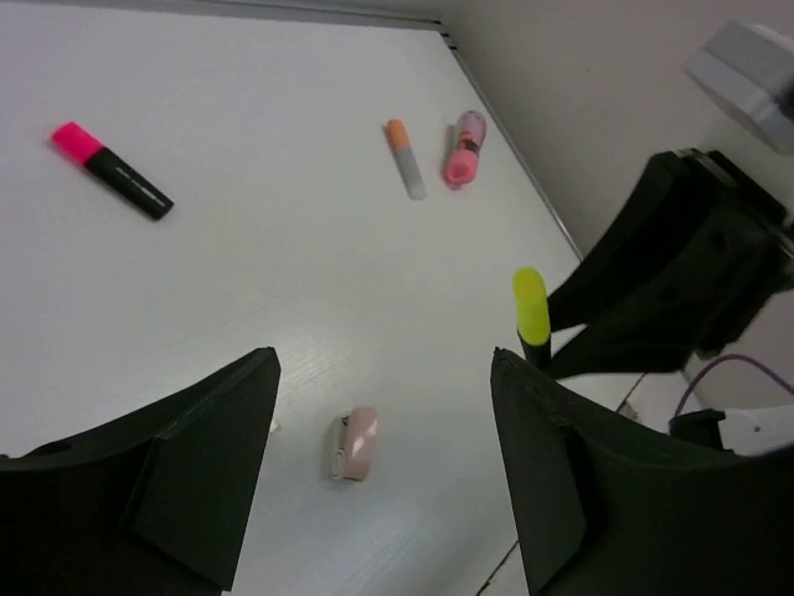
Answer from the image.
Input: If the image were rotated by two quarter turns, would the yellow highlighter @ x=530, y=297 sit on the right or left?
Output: left
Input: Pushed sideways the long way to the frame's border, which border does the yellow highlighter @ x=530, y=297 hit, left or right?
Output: left
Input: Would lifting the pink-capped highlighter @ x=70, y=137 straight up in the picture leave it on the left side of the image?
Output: yes
